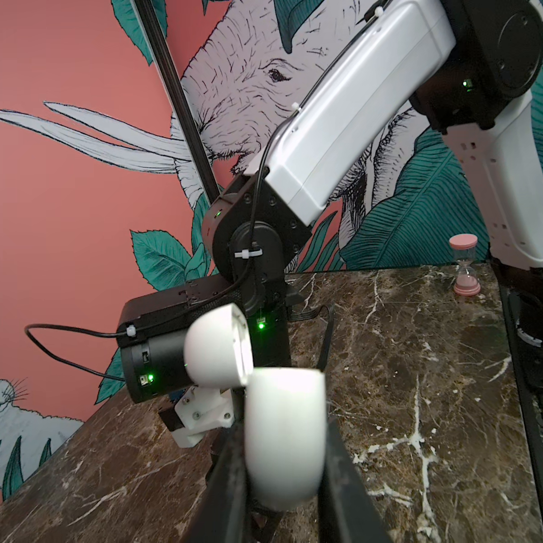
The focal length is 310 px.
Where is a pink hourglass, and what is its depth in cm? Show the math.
Location: (462, 242)
Edge pixels: (463, 233), (466, 295)
Apparent size = sqrt((466 - 463)^2 + (295 - 233)^2) = 62 px
True size: about 11.1 cm
Depth = focal length * true size / apparent size = 310 * 11.1 / 62 = 55.5 cm
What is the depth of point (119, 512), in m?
0.415
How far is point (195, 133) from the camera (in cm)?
91.6
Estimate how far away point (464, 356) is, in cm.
45.9
